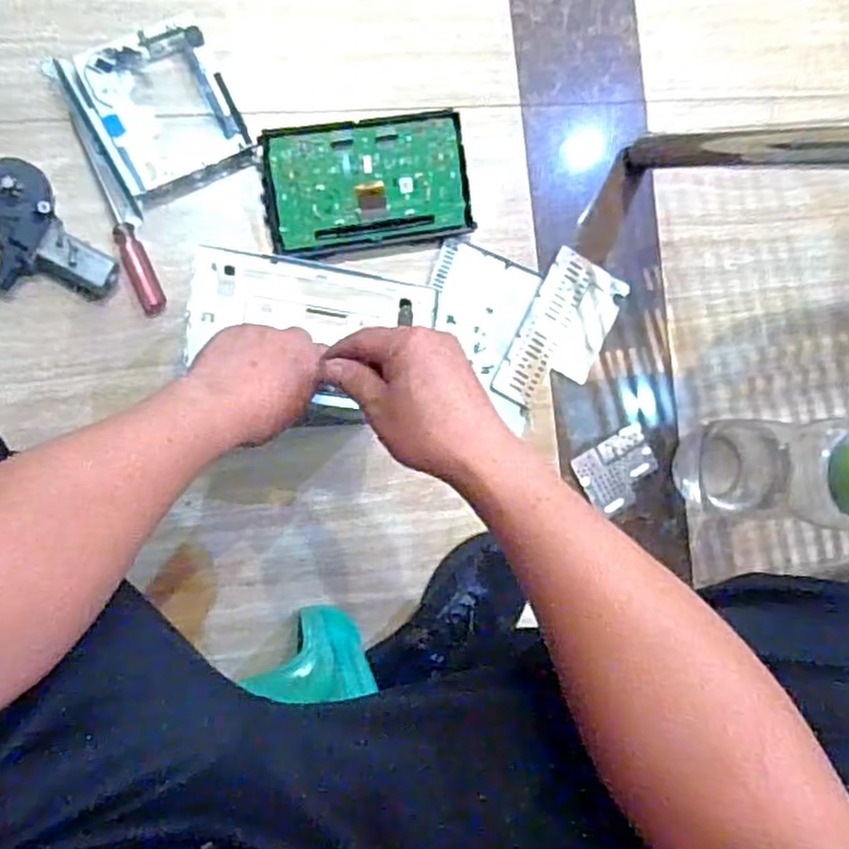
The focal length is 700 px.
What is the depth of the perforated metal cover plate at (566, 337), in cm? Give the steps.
Edge pixels: (597, 264), (524, 409)
Physical span ≈ 18.2 cm
Span in the image = √((597 - 524)² + (409 - 264)²) = 162 px
Distance = focal length × physical span / span in the image = 700 × 18.2 / 162 = 78.6 cm
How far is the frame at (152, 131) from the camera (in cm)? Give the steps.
Edge pixels: (119, 39), (192, 192)
Physical span ≈ 16.6 cm
Span in the image = √((192 - 119)² + (192 - 39)²) = 170 px
Distance = focal length × physical span / span in the image = 700 × 16.6 / 170 = 68.4 cm
